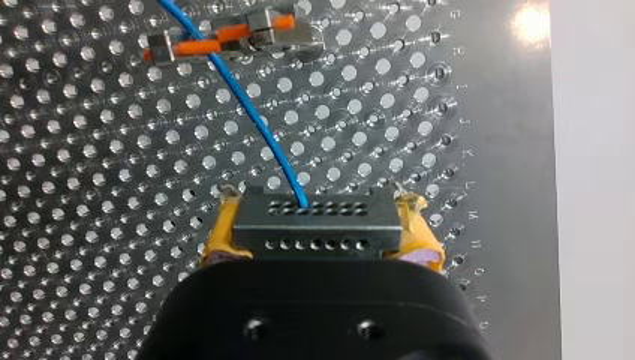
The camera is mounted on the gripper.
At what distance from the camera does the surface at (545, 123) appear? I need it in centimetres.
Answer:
28.8
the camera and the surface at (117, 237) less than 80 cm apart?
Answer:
Yes
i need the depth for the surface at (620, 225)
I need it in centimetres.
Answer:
31.3
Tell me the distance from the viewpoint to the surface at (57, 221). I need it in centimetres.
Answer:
32.5
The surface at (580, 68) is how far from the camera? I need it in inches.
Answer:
11.2
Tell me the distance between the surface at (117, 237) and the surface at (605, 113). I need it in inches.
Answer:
13.5
